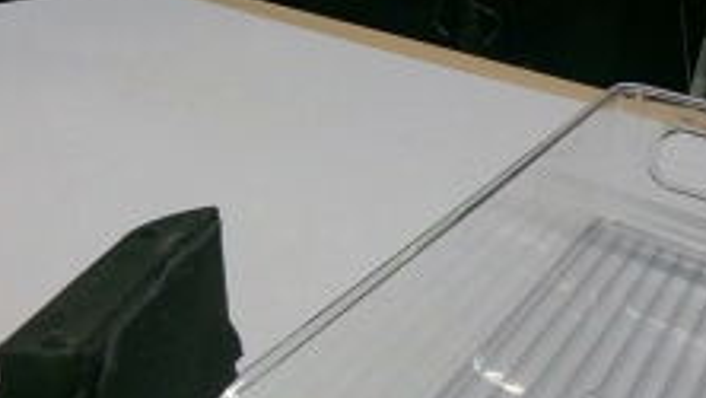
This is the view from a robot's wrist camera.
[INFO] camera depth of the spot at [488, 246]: 23 centimeters.
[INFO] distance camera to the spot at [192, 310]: 9 centimeters.
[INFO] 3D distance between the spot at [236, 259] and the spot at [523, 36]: 197 centimeters.
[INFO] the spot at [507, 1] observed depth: 212 centimeters.
